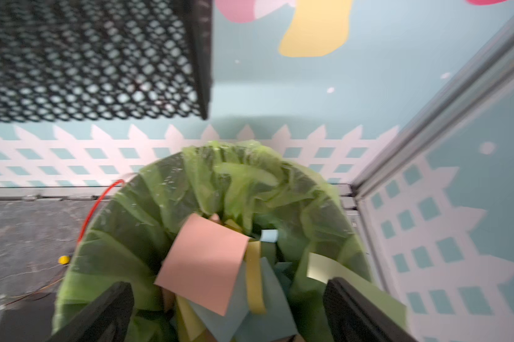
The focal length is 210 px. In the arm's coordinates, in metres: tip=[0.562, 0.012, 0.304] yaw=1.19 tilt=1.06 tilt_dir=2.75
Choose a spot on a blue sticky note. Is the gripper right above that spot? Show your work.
Blue sticky note: at (262, 329)
Going straight down, the gripper lands at: (226, 314)
Gap right in the image: about 0.040 m
Gap up in the image: about -0.012 m
Image right, in the arm's axes = (cos(yaw), sin(yaw)) = (cos(1.19), sin(1.19)) = (0.372, 0.928)
Image up, in the arm's axes = (-sin(yaw), cos(yaw)) = (-0.928, 0.372)
Move = gap right * image right + gap up * image up = 0.040 * (0.372, 0.928) + (-0.012) * (-0.928, 0.372) = (0.026, 0.033) m
Goal = tip + move = (0.562, 0.012) + (0.026, 0.033) = (0.588, 0.045) m
Distance to move = sqrt(0.026^2 + 0.033^2) = 0.042 m
Lined up (within 0.02 m)? 0.042 >= 0.02, so no
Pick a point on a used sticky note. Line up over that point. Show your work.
Used sticky note: at (194, 325)
Going straight down, the gripper lands at: (226, 314)
Gap right in the image: about -0.032 m
Gap up in the image: about -0.009 m
Image right, in the arm's axes = (cos(yaw), sin(yaw)) = (cos(1.19), sin(1.19)) = (0.372, 0.928)
Image up, in the arm's axes = (-sin(yaw), cos(yaw)) = (-0.928, 0.372)
Move = gap right * image right + gap up * image up = -0.032 * (0.372, 0.928) + (-0.009) * (-0.928, 0.372) = (-0.004, -0.033) m
Goal = tip + move = (0.562, 0.012) + (-0.004, -0.033) = (0.558, -0.021) m
Distance to move = sqrt((-0.004)^2 + (-0.033)^2) = 0.033 m
Lined up before the move (within 0.02 m)? 0.033 >= 0.02, so no
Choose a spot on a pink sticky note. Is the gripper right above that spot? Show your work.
Pink sticky note: at (200, 266)
Going straight down, the gripper lands at: (226, 314)
Gap right in the image: about -0.027 m
Gap up in the image: about 0.039 m
Image right, in the arm's axes = (cos(yaw), sin(yaw)) = (cos(1.19), sin(1.19)) = (0.372, 0.928)
Image up, in the arm's axes = (-sin(yaw), cos(yaw)) = (-0.928, 0.372)
Move = gap right * image right + gap up * image up = -0.027 * (0.372, 0.928) + 0.039 * (-0.928, 0.372) = (-0.046, -0.011) m
Goal = tip + move = (0.562, 0.012) + (-0.046, -0.011) = (0.516, 0.001) m
Distance to move = sqrt((-0.046)^2 + (-0.011)^2) = 0.047 m
Lined up (within 0.02 m)? 0.047 >= 0.02, so no
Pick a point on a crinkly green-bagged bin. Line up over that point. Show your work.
Crinkly green-bagged bin: at (237, 181)
Going straight down, the gripper lands at: (226, 314)
Gap right in the image: about 0.010 m
Gap up in the image: about 0.102 m
Image right, in the arm's axes = (cos(yaw), sin(yaw)) = (cos(1.19), sin(1.19)) = (0.372, 0.928)
Image up, in the arm's axes = (-sin(yaw), cos(yaw)) = (-0.928, 0.372)
Move = gap right * image right + gap up * image up = 0.010 * (0.372, 0.928) + 0.102 * (-0.928, 0.372) = (-0.091, 0.047) m
Goal = tip + move = (0.562, 0.012) + (-0.091, 0.047) = (0.471, 0.059) m
Distance to move = sqrt((-0.091)^2 + 0.047^2) = 0.102 m
Lined up before the move (within 0.02 m)? 0.102 >= 0.02, so no
